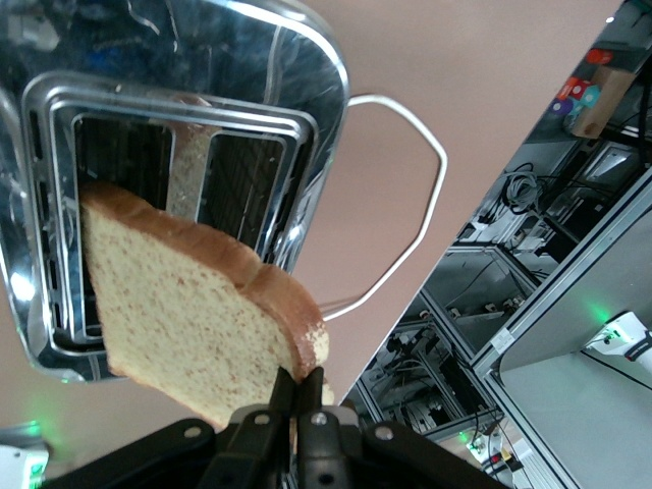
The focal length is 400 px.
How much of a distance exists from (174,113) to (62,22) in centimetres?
4.5

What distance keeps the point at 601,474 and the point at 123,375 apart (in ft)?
5.054

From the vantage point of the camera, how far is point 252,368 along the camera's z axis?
0.153m

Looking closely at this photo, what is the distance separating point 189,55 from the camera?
5.93 inches

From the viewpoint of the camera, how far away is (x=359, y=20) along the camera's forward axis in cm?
35.5

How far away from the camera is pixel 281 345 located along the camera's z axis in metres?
0.138

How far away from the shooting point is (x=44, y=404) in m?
0.518

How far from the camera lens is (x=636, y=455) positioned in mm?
1330

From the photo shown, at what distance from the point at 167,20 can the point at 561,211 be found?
7.890 feet

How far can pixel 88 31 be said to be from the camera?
0.134m

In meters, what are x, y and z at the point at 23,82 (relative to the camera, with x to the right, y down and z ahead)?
(-0.107, -0.058, 0.137)

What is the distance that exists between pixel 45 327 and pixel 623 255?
131.6cm

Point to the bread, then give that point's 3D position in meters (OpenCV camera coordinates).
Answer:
[195, 311], at (-0.052, 0.026, 0.155)

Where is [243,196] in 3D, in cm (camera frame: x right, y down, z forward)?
(-4.9, -2.9, 23.1)

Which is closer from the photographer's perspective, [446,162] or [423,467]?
[423,467]

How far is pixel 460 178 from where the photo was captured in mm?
560

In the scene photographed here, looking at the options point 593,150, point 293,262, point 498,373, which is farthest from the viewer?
point 593,150

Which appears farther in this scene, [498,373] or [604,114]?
[604,114]
